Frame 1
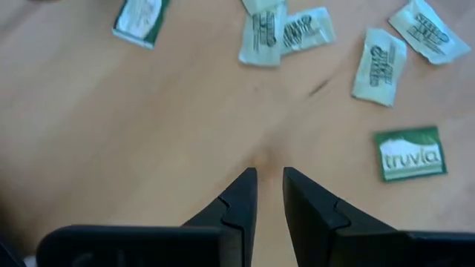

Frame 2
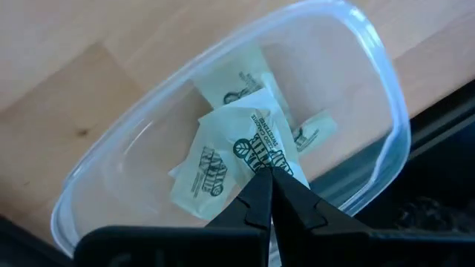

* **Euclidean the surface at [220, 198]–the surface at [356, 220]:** 93 millimeters
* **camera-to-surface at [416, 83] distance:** 150 millimeters
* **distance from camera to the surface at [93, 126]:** 124 millimeters
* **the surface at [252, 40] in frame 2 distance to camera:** 121 millimeters
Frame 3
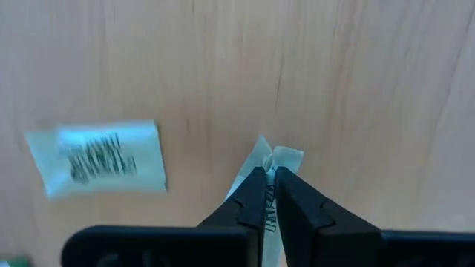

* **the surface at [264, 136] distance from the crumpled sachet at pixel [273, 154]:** 9 millimeters
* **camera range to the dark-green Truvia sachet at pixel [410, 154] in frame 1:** 191 millimeters
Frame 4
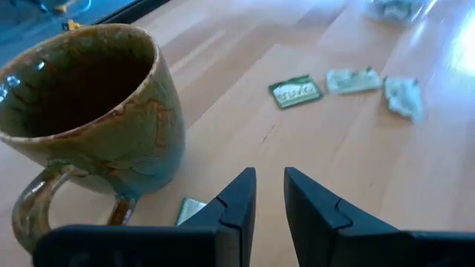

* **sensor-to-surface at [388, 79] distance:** 278 millimeters
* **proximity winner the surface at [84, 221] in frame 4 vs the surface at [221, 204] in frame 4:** the surface at [221, 204] in frame 4
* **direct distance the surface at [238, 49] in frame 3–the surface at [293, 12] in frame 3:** 24 millimeters
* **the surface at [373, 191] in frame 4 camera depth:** 200 millimeters
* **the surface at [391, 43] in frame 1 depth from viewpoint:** 202 millimeters
